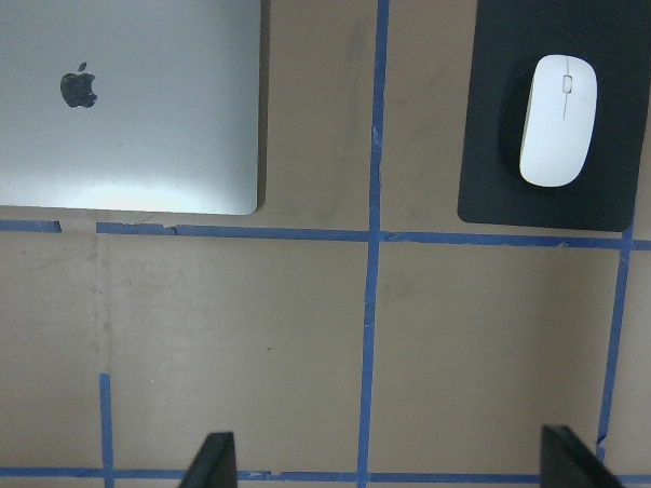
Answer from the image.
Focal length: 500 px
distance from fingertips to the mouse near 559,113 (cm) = 36.2
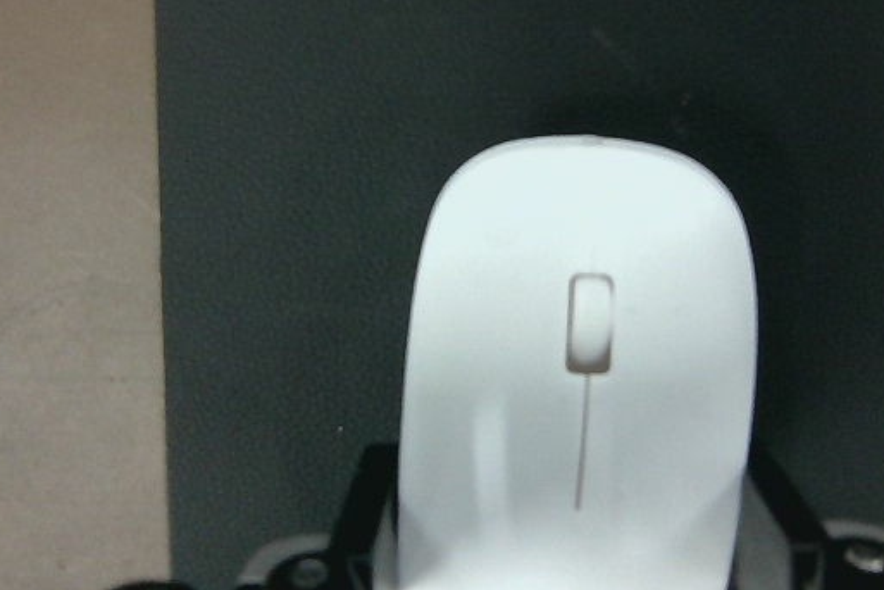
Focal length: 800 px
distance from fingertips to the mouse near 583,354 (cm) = 4.5
